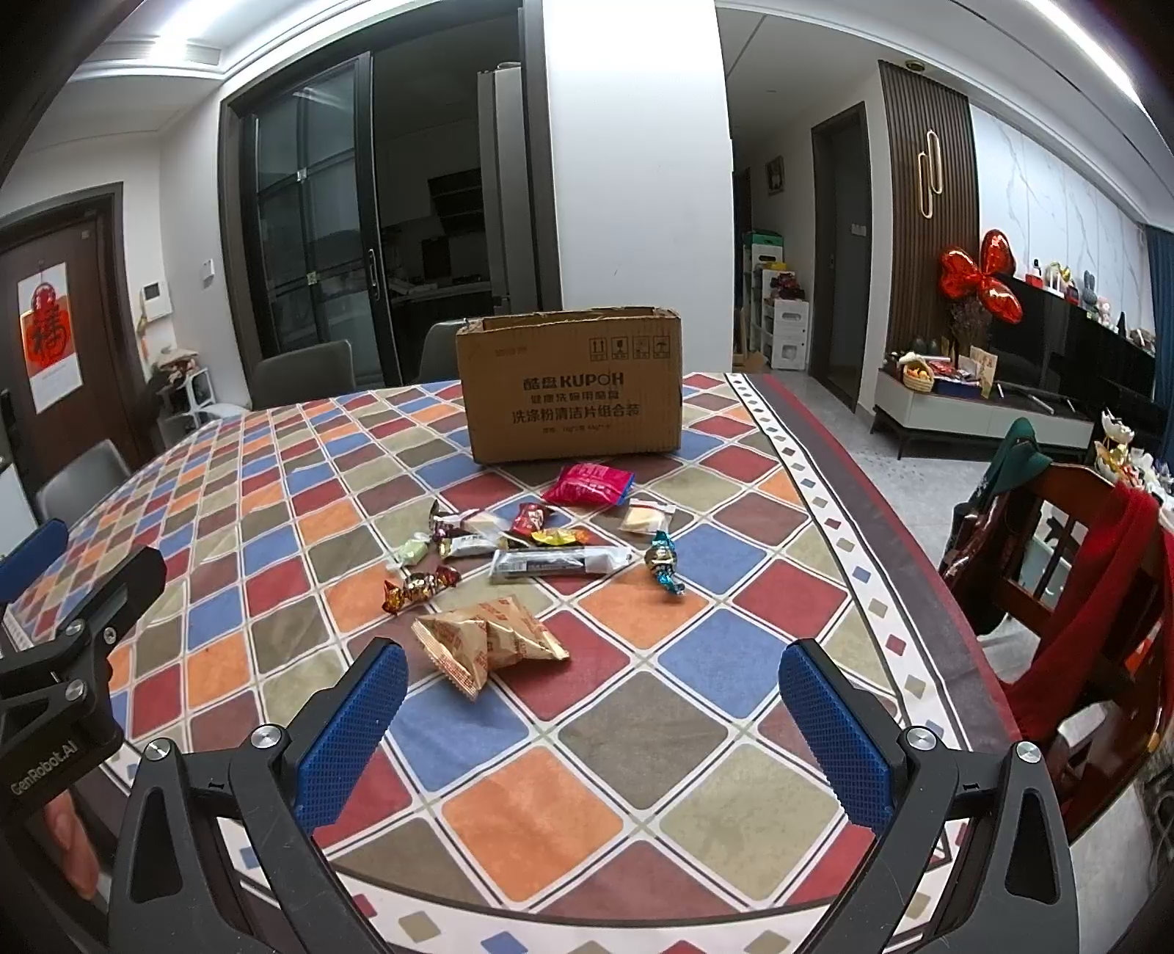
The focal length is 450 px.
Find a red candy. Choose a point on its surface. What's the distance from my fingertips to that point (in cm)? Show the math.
Where the fingertips would meet: pixel (598, 630), depth: about 12.9 cm
Red candy: pixel (588, 485), depth: about 40.6 cm
Ahead = object depth - fingertip depth = 40.6 - 12.9 = 27.7 cm
Right of the fingertips: about -0.6 cm
Down from the fingertips: about -5.5 cm
Straight-line distance = sqrt(ahead^2 + right^2 + down^2) = sqrt(27.7^2 + (-0.6)^2 + (-5.5)^2) = 28.2 cm
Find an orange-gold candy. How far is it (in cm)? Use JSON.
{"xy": [417, 588], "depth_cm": 30.4}
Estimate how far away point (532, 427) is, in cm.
46.6
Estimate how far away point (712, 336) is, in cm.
145.0
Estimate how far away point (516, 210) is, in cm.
138.7
